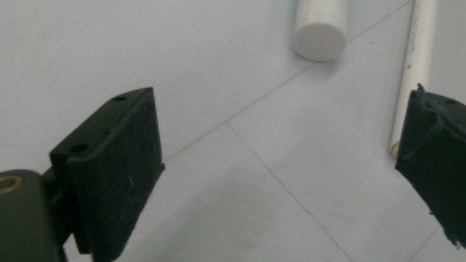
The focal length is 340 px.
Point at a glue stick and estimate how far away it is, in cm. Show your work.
Pixel: (320, 27)
Edges: (298, 6), (347, 8)
Size in pixels = √((347 - 298)² + (8 - 6)²) = 49 px
True size ≈ 2.3 cm
Depth = focal length × true size / size in pixels = 340 × 2.3 / 49 = 16.0 cm
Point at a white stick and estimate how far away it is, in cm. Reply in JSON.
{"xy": [424, 13], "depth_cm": 18.6}
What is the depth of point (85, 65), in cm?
16.1
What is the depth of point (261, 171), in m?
0.14
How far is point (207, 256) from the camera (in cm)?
12.4
